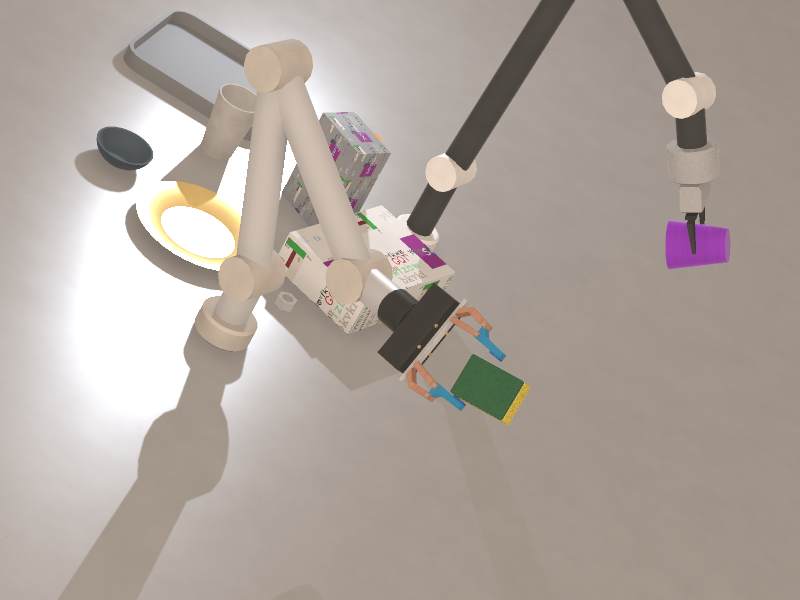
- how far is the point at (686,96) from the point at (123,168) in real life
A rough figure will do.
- 0.8 m
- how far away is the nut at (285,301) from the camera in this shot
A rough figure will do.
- 3.6 m
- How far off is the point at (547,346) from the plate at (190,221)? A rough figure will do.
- 0.6 m
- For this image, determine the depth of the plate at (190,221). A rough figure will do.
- 3.7 m
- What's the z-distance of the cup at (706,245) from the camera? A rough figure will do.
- 3.6 m
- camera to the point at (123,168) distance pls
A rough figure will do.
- 3.7 m
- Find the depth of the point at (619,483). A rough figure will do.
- 3.7 m
